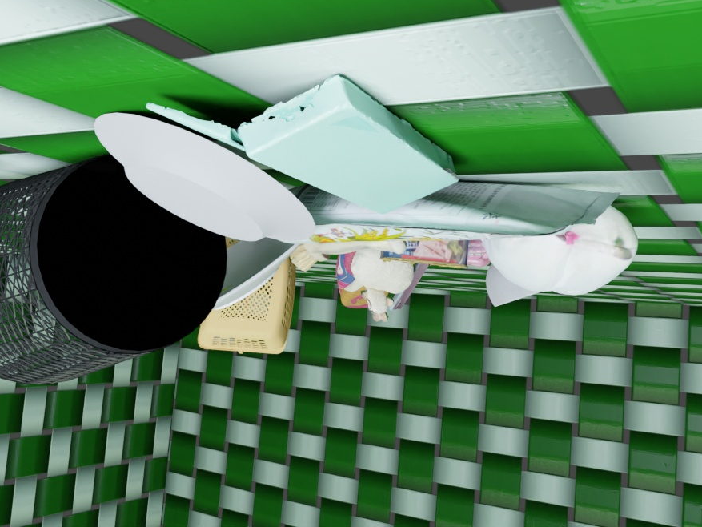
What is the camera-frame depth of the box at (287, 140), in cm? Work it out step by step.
Edges: (148, 105), (457, 181)
Physical size parallel to the image plane ≈ 20.3 cm
Apparent size = sqrt((457 - 148)^2 + (181 - 105)^2) = 318 px
Focal length ≈ 730 px
Distance = focal length * physical size / apparent size = 730 * 20.3 / 318 = 46.6 cm
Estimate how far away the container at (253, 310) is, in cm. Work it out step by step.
Edges: (281, 253), (281, 353)
Physical size parallel to the image plane ≈ 14.0 cm
Apparent size = 353 - 253 = 100 px
Distance = focal length * physical size / apparent size = 730 * 14.0 / 100 = 102.2 cm
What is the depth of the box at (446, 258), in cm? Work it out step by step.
Edges: (393, 299), (488, 257)
Physical size parallel to the image plane ≈ 14.3 cm
Apparent size = sqrt((488 - 393)^2 + (299 - 257)^2) = 104 px
Distance = focal length * physical size / apparent size = 730 * 14.3 / 104 = 100.4 cm
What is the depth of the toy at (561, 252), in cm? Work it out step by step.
Edges: (485, 279), (637, 239)
Physical size parallel to the image plane ≈ 15.0 cm
Apparent size = sqrt((637 - 485)^2 + (279 - 239)^2) = 157 px
Distance = focal length * physical size / apparent size = 730 * 15.0 / 157 = 69.7 cm
